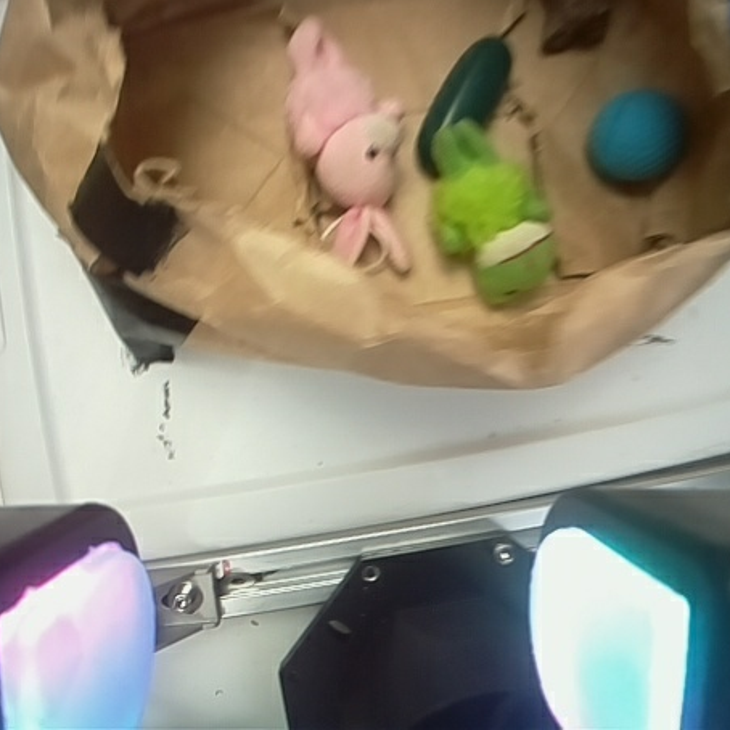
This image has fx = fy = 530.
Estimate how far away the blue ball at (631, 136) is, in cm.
22.6
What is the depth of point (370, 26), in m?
0.258
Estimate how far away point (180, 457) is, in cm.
24.8
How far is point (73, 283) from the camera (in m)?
0.252
